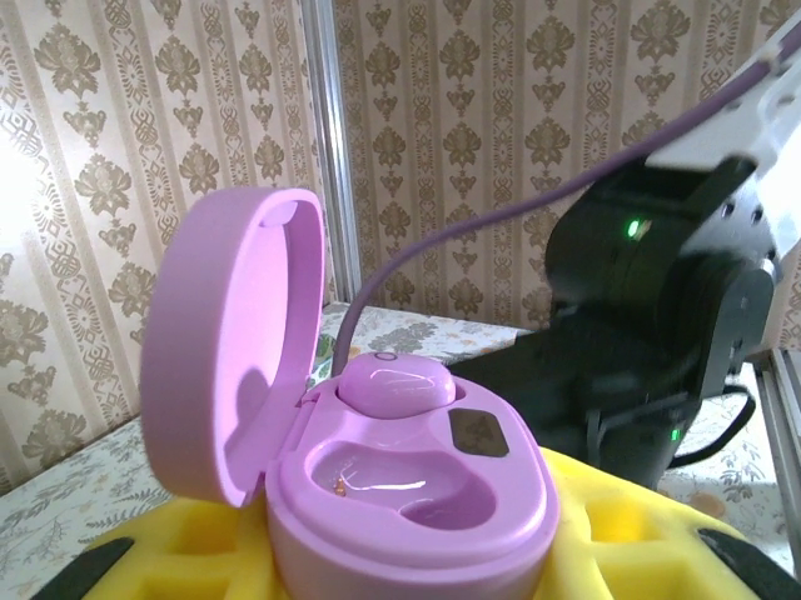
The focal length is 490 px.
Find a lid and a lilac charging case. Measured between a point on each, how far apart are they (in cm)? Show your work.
Lid: at (215, 368), depth ≈ 4.9 cm
Lilac charging case: at (429, 505), depth ≈ 6.3 cm
Difference across the image ≈ 3.0 cm
Depth difference = 6.3 − 4.9 = 1.4 cm
Total distance = √(difference across the image² + depth difference²) = √(3.0² + 1.4²) = 3.3 cm
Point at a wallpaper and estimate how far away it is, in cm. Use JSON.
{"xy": [140, 105], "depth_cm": 61.3}
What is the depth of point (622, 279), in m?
0.194
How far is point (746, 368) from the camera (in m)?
0.655
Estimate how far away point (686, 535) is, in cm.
6.0
